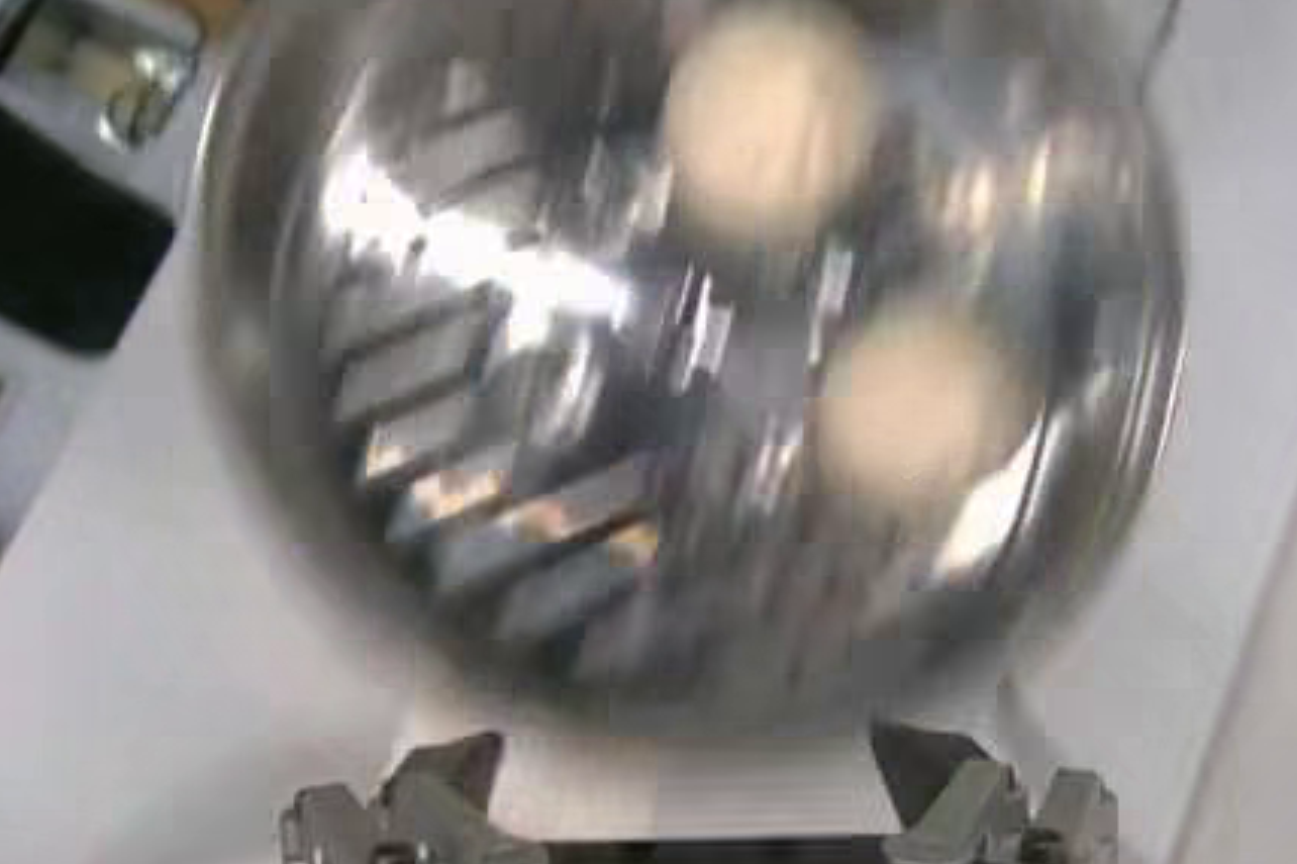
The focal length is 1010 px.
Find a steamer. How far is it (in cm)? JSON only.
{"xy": [477, 416], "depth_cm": 34.8}
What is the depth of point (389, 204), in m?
0.35
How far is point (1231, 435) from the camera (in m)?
0.55
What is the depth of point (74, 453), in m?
0.48
